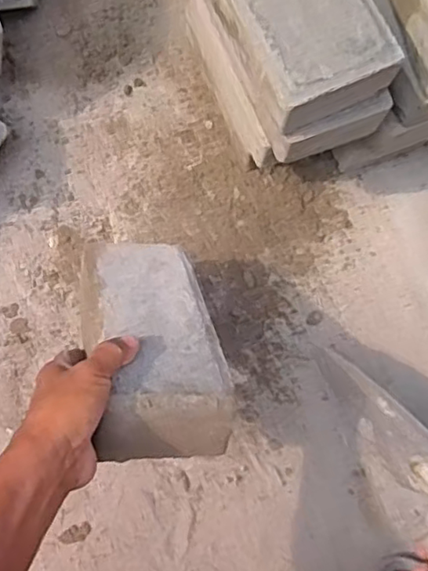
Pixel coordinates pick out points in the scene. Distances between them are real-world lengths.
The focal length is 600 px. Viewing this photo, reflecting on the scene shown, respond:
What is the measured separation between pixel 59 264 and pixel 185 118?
238mm

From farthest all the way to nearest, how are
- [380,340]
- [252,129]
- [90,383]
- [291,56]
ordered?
[380,340] > [252,129] > [291,56] > [90,383]

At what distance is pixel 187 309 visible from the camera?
0.526 m

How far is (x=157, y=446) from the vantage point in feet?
1.517

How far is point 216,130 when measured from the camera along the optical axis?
0.725 meters

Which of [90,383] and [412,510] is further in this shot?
[412,510]

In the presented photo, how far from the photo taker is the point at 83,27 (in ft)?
2.378

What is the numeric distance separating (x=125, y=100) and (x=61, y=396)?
1.451ft

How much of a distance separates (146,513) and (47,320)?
0.230m

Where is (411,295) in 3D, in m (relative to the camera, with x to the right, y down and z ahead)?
(0.212, 0.007, 0.698)

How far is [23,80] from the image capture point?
0.713m

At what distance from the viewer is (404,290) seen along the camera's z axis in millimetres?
700

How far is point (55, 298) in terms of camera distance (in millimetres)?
681

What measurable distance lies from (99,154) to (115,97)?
0.079 m

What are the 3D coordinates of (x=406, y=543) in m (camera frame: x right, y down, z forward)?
(0.179, 0.244, 0.636)

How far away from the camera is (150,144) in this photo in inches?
28.26

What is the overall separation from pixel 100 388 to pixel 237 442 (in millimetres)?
274

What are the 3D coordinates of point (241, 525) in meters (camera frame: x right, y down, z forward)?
(0.022, 0.238, 0.639)

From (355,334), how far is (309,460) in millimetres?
143

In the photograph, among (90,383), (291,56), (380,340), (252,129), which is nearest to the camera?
(90,383)

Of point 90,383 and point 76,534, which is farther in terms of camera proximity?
point 76,534

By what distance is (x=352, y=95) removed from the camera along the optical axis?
517 millimetres

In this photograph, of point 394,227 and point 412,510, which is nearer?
point 412,510
